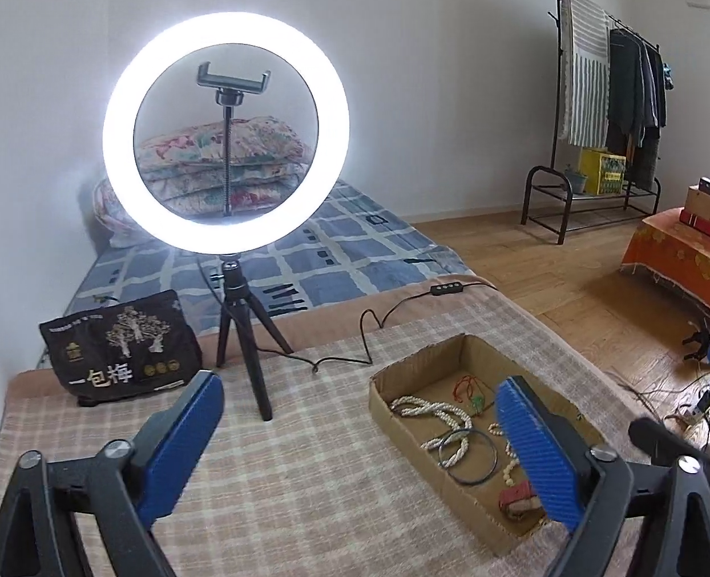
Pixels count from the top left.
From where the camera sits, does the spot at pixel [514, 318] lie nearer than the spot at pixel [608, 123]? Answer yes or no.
Yes
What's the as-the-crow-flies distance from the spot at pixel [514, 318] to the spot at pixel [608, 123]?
198.7 cm
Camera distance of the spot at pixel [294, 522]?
30.0 cm
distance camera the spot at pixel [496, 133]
182.7 cm
